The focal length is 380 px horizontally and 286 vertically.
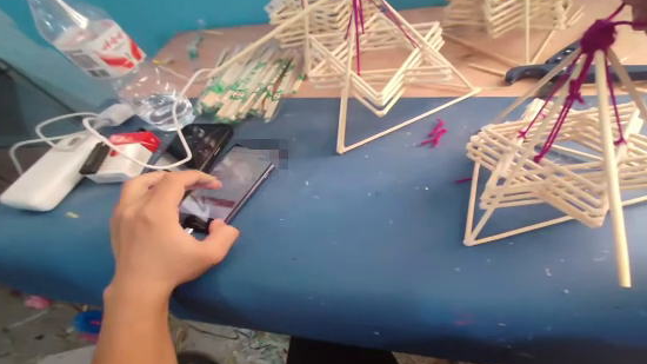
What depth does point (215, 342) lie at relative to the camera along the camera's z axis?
1.18 m

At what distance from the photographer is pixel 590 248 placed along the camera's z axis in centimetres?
26.3

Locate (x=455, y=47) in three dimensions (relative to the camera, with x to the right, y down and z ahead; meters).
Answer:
(0.186, -0.241, 0.548)

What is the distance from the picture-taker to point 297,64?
0.61 m

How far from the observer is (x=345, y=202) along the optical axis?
38.2 cm

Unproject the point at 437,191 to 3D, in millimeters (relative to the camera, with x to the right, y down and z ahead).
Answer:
(111, 13, 356)

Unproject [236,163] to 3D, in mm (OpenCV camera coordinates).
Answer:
(-143, -36, 686)

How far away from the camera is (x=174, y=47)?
79.3cm

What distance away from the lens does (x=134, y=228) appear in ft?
1.10

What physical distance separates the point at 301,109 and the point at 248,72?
13.3 cm

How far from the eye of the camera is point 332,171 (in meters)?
0.42

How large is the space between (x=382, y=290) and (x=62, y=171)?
0.47 meters

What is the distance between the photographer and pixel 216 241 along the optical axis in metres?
0.34

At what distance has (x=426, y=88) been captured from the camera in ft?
1.63
